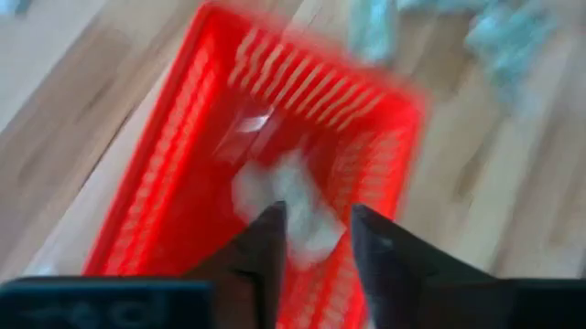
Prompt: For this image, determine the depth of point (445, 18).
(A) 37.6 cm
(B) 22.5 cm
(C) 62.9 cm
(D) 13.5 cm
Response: B

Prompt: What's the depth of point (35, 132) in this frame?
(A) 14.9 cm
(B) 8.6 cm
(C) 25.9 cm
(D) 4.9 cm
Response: A

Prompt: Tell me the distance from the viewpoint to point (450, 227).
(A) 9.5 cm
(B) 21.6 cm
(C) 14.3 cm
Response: B

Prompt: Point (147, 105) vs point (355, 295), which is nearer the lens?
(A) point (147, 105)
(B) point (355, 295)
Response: B

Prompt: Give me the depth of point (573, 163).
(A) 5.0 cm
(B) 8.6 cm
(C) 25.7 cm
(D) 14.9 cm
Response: C

